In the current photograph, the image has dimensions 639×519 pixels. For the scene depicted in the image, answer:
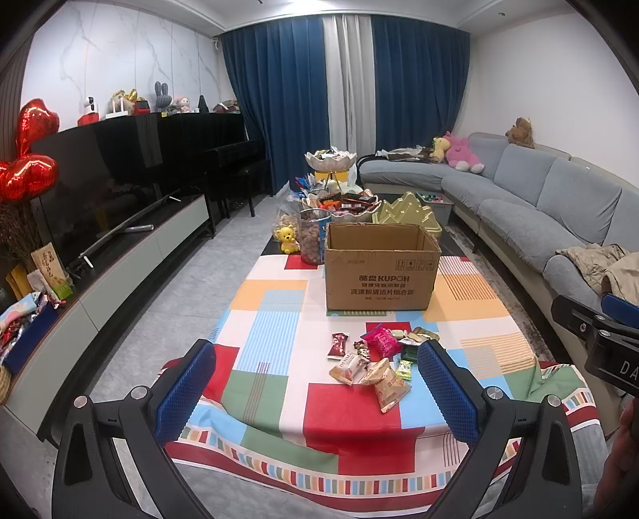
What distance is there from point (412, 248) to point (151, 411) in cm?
61.4

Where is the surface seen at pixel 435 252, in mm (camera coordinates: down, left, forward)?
(-37, -229, 435)

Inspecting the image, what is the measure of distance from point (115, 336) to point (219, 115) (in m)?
2.21

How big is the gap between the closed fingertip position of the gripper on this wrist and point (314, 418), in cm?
28.2

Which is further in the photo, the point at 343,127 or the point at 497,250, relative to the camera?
the point at 343,127

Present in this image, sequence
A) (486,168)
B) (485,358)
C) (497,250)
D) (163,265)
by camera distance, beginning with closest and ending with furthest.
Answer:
(485,358) < (497,250) < (163,265) < (486,168)

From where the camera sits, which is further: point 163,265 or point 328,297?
point 163,265

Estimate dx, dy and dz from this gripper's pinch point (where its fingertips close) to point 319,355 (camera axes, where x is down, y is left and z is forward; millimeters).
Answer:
(124, -6, 312)

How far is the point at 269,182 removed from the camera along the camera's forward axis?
9.344 ft

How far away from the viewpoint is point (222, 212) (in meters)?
2.33

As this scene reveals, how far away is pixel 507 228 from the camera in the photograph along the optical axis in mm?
996

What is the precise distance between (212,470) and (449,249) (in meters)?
0.86

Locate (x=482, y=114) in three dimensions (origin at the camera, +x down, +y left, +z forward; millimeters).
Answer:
(-1914, -2022, 2027)

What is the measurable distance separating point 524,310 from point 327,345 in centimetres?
120.7

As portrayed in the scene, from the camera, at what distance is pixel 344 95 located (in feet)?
7.43

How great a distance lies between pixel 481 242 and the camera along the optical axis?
1.46 m

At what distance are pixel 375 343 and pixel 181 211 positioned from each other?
5.094 feet

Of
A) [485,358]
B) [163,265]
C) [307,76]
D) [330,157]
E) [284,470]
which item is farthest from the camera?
[307,76]

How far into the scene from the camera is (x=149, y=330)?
1.06m

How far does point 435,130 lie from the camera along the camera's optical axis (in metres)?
2.36

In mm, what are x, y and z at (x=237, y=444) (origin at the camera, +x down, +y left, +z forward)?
(236, 108, 260)

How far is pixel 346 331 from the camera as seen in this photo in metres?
0.49

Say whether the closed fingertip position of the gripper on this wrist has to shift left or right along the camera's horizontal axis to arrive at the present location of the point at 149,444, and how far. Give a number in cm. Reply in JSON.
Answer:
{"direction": "left", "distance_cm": 4.6}

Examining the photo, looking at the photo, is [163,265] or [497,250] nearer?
[497,250]

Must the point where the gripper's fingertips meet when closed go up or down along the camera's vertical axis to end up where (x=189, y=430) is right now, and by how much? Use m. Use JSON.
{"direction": "down", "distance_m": 0.168}

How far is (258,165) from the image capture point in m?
2.28

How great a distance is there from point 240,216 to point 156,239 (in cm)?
120.9
